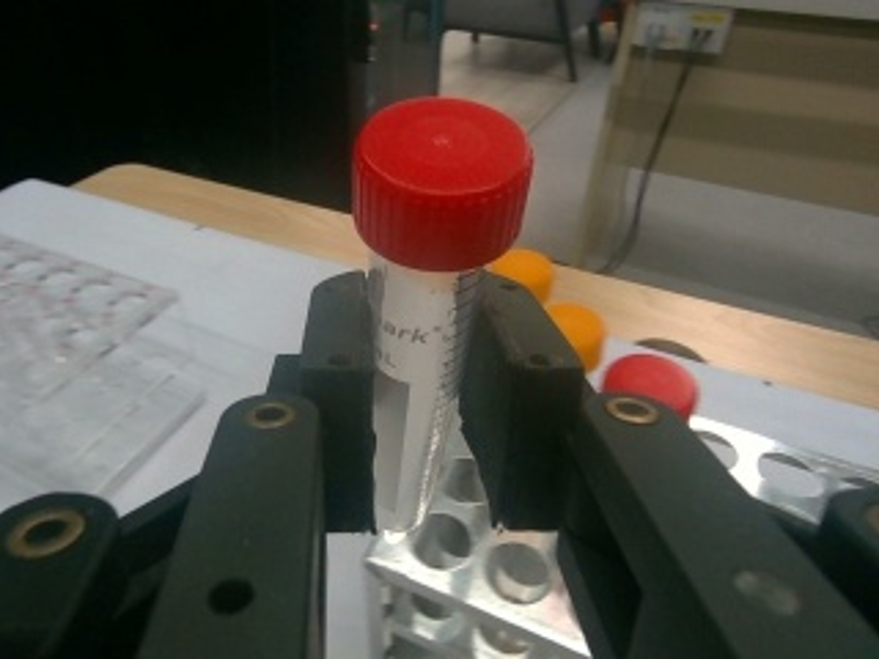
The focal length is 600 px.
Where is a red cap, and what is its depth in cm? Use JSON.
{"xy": [443, 149], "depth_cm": 6.7}
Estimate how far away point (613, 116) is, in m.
1.364
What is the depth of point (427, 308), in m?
0.081
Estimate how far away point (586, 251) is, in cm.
161.4
